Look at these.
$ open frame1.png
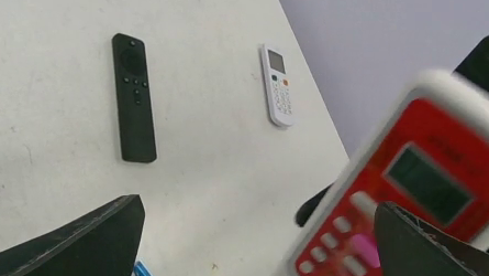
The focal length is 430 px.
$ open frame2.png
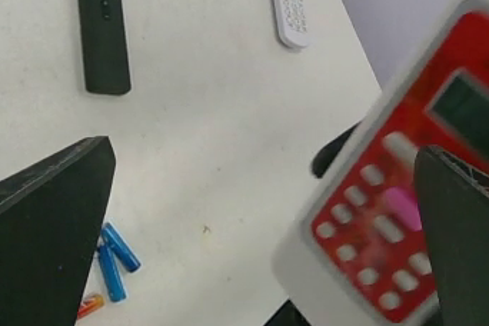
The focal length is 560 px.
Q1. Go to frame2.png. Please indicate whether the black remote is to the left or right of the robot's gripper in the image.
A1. Left.

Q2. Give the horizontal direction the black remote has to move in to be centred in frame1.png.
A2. Right.

